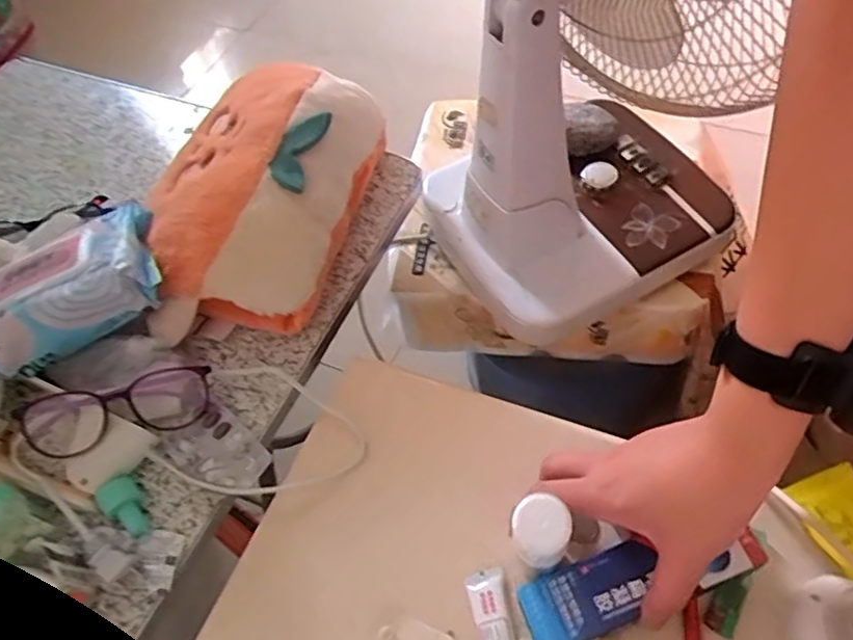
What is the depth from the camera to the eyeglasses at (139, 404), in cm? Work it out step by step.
Opposite edges: (22, 436), (210, 386)
Physical size across the line of sight ≈ 15.5 cm
Apparent size = √((210 - 22)² + (436 - 386)²) = 195 px
Focal length ≈ 650 px
Distance from the camera = focal length · physical size / apparent size = 650 · 15.5 / 195 = 51.7 cm
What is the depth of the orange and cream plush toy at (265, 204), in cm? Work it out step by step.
Opposite edges: (295, 62), (168, 344)
Physical size across the line of sight ≈ 28.8 cm
Apparent size = √((295 - 168)² + (344 - 62)²) = 309 px
Distance from the camera = focal length · physical size / apparent size = 650 · 28.8 / 309 = 60.6 cm
